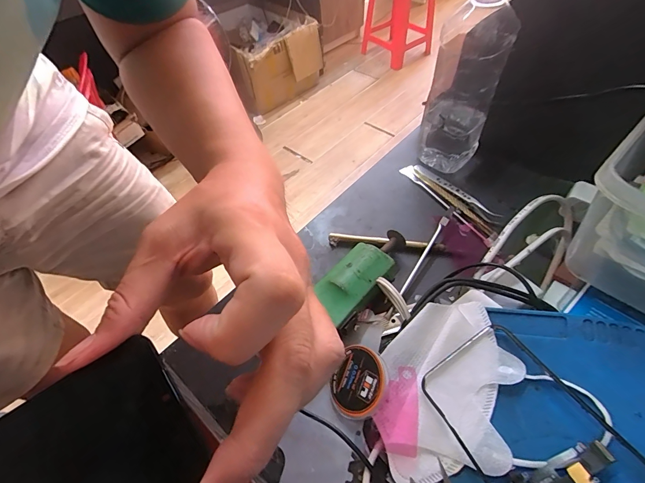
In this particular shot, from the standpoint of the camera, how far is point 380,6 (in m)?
2.11

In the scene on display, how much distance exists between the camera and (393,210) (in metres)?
0.37

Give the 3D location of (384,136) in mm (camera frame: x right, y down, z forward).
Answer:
(305, -517, 1712)

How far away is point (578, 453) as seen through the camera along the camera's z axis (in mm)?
189

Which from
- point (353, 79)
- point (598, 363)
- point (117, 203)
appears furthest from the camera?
point (353, 79)

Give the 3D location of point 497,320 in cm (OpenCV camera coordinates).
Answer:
(12.4, 5.6, 24.6)

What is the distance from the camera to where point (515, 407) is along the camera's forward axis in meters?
0.22

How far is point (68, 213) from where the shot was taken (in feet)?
1.44

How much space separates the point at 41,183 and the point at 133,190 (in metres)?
0.12

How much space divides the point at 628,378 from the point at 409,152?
0.30 metres

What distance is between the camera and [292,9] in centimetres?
184.4

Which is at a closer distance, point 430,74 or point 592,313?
point 592,313

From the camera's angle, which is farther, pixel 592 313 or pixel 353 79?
pixel 353 79

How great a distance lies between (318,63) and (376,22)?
54.5 cm

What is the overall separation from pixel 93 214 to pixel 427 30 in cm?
226.2

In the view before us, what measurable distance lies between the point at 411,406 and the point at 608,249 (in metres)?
0.17

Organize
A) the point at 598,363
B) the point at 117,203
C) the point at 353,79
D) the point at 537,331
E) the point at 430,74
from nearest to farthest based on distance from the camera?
the point at 598,363, the point at 537,331, the point at 117,203, the point at 430,74, the point at 353,79

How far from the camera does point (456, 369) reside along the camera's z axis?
0.778 feet

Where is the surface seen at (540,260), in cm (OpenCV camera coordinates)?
(20.6, 1.8, 33.0)

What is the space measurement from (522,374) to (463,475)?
0.233ft

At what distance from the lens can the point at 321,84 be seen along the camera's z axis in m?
2.10

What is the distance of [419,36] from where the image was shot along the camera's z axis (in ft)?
6.68

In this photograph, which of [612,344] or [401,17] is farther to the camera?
[401,17]
